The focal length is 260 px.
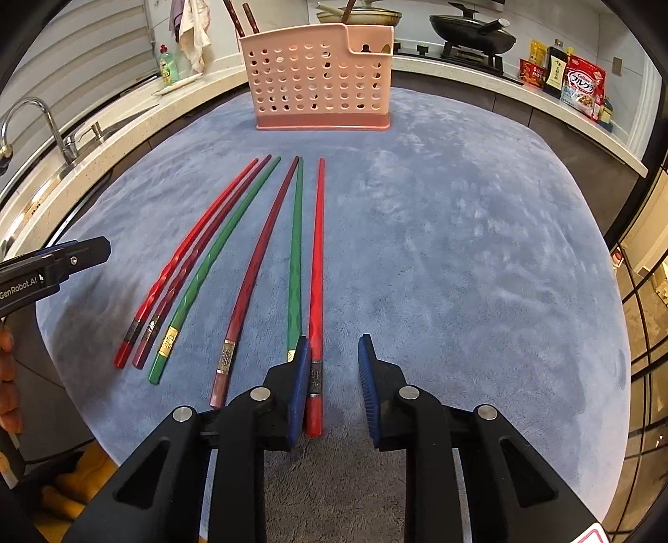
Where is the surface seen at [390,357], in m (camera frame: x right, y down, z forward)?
(0.029, 0.041, 0.132)

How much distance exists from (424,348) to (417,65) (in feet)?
2.40

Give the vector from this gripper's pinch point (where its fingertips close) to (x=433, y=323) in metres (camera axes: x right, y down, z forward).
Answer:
(0.056, -0.012, 0.012)

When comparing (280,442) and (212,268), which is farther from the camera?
(212,268)

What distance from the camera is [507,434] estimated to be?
0.174ft

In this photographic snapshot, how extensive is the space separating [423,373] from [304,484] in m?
0.08

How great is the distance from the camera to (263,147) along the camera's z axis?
0.888 feet

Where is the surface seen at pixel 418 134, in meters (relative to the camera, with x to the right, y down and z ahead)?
(0.105, -0.186, 0.279)

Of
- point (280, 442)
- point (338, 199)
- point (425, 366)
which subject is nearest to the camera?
point (280, 442)

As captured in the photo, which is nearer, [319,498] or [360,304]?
[319,498]

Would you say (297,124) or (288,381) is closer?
(288,381)

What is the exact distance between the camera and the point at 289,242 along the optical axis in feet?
0.59

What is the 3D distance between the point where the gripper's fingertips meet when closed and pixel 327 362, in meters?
0.009

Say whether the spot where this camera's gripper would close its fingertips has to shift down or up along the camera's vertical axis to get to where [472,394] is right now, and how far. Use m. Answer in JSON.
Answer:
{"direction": "down", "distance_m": 0.024}

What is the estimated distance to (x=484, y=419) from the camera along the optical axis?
6.1 cm

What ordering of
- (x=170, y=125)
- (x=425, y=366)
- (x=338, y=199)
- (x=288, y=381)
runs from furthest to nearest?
1. (x=170, y=125)
2. (x=338, y=199)
3. (x=425, y=366)
4. (x=288, y=381)

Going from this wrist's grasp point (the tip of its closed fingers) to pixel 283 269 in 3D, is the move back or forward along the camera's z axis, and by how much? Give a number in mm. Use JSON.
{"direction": "forward", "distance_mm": 39}

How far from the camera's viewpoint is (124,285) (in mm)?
167

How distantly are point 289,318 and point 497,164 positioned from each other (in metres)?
0.29

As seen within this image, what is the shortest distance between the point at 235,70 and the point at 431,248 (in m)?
0.79

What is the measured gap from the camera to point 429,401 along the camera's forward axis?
0.07m

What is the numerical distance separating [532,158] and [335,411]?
1.304 ft

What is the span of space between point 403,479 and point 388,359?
0.07m

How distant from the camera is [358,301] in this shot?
0.501 feet

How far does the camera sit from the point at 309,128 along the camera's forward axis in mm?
292

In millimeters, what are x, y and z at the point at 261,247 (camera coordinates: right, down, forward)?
(-52, -24, 176)

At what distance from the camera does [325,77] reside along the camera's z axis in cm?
23.5
